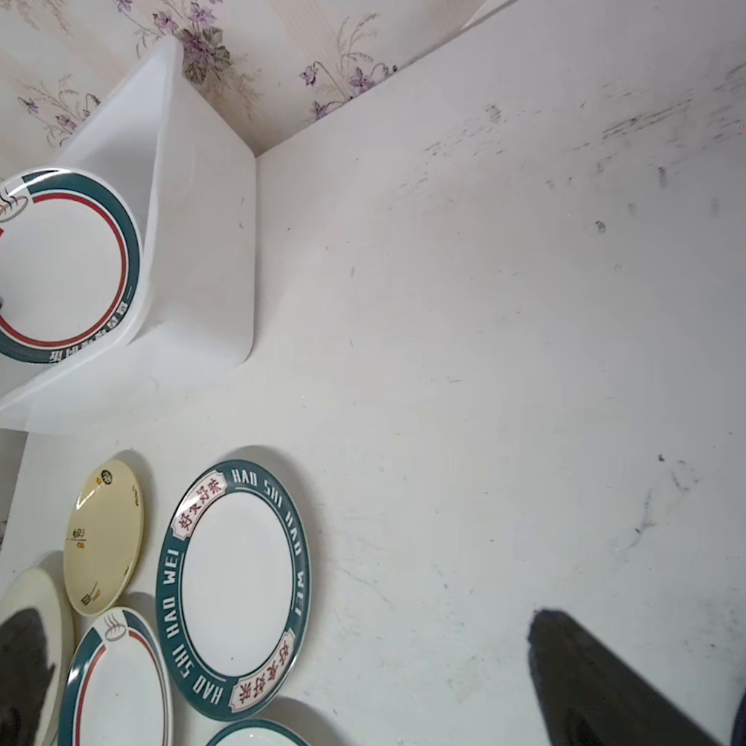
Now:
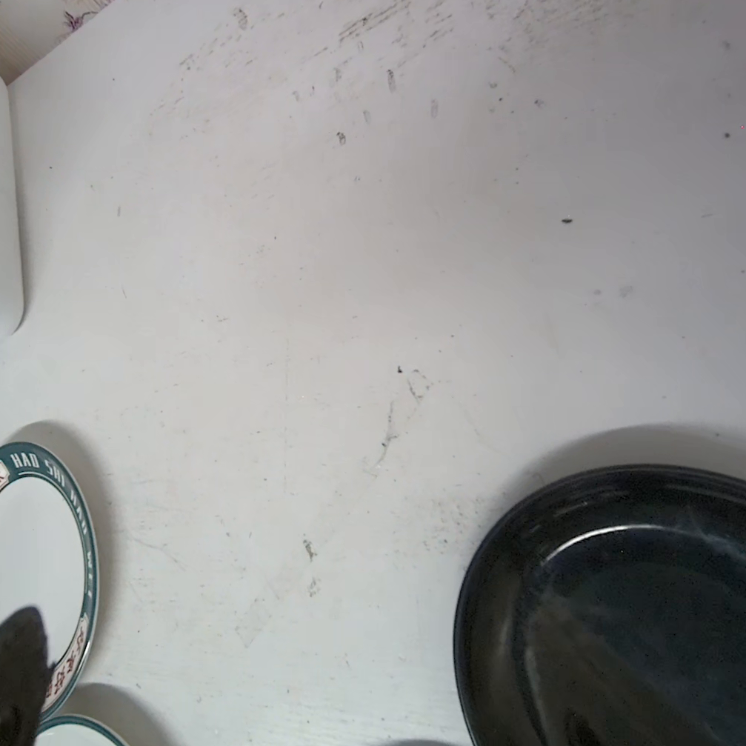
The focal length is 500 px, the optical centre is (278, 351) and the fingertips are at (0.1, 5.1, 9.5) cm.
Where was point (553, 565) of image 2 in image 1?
out of view
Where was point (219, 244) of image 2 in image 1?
[455, 311]
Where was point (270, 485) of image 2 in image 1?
[498, 547]
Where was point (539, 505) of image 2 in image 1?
out of view
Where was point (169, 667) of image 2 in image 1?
[370, 701]
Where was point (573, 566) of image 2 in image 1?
out of view
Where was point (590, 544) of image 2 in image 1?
out of view
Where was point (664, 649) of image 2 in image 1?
out of view
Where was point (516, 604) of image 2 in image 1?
out of view
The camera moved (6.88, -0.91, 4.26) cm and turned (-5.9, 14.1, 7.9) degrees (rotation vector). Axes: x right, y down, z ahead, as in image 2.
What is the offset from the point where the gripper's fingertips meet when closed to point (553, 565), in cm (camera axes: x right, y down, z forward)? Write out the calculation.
In image 1: out of view, so can't triangulate
Estimated depth: about 20.8 cm
Right of the camera: about 11.5 cm
Down from the camera: about 8.3 cm
From the fingertips = (right, down, depth) - fingertips = (11.5, 8.3, 20.8) - (0.1, 5.1, 9.5) = (11.4, 3.2, 11.3) cm
Between the fingers? no
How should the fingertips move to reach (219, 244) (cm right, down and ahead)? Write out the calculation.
In image 1: (455, 311)
Lens distortion: small
With the camera's turn undone = (455, 311) rotated by (5.9, -14.1, -7.9) degrees = (317, 247)
Shift in x = 317 - 219 = 98 px
Pixels from centre = 317 - 278 = 39 px
Depth = (focal length * move right - pixels from centre * move ahead) / shift = (500 * 6.88 - 39 * 4.26) / 98 = (3440 - 166.14) / 98 = 3273.86 / 98 = 33.4 cm
Right of the camera: about -3.9 cm
Down from the camera: about -6.7 cm
From the fingertips = (right, down, depth) - fingertips = (-3.9, -6.7, 33.4) - (0.1, 5.1, 9.5) = (-4.0, -11.8, 23.9) cm
Between the fingers? no
